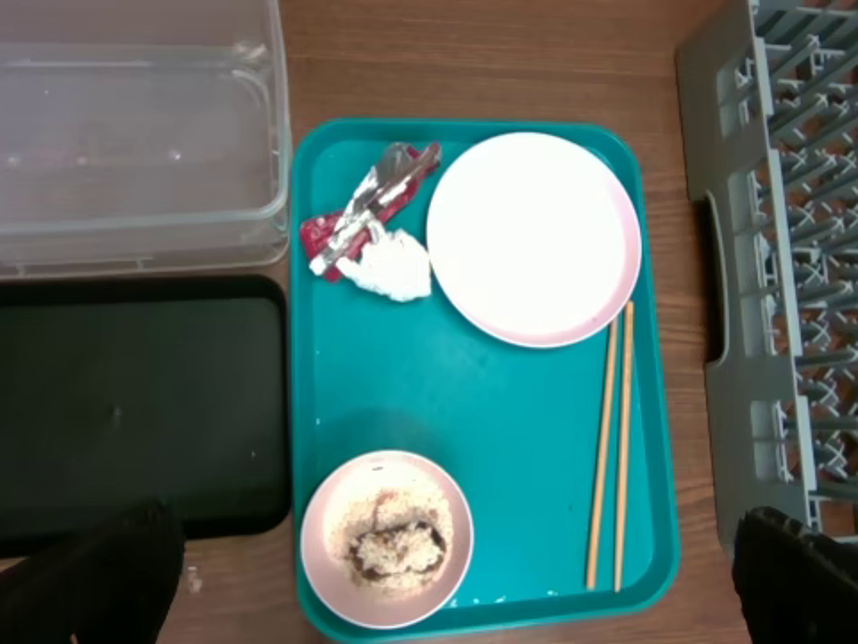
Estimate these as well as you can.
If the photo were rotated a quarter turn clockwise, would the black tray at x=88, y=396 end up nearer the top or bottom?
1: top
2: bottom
1

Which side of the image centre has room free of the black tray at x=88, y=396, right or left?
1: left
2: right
2

